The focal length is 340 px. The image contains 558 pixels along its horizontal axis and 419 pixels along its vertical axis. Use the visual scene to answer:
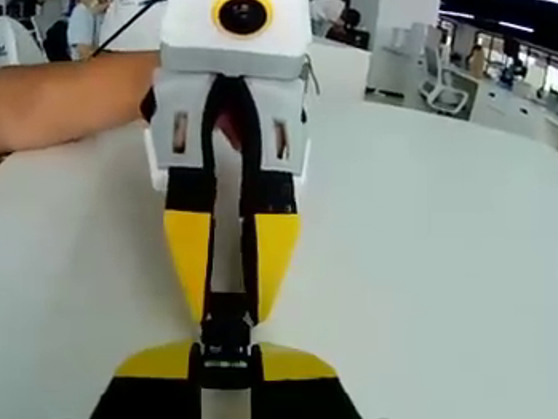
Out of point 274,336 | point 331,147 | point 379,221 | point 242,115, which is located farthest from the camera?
point 331,147

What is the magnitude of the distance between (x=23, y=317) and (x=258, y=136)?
0.15m

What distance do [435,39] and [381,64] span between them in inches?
44.21

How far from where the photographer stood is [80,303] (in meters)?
0.14

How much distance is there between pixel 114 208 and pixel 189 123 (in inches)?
3.77

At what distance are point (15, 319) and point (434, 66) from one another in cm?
358.5

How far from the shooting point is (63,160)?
0.834 feet

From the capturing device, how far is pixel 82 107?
0.26 m

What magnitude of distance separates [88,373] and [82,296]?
0.04m

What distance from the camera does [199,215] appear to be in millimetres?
140

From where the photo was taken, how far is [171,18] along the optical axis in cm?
13.1

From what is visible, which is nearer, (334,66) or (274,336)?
(274,336)

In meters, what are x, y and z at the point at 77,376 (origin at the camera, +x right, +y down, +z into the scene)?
(-0.078, 0.069, 0.107)

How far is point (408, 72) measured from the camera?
11.898ft

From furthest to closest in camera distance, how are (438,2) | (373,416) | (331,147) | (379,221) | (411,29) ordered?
(438,2)
(411,29)
(331,147)
(379,221)
(373,416)

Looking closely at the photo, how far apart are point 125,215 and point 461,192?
1.025 feet

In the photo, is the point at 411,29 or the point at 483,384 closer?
the point at 483,384

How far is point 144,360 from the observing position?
0.09 m

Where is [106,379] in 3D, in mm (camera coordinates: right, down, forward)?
(-66, 69, 111)

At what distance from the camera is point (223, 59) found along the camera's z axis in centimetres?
15.4

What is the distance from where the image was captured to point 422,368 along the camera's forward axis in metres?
0.14

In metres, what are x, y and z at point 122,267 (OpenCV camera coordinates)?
(-0.082, 0.032, 0.165)

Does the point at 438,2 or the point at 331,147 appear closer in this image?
the point at 331,147
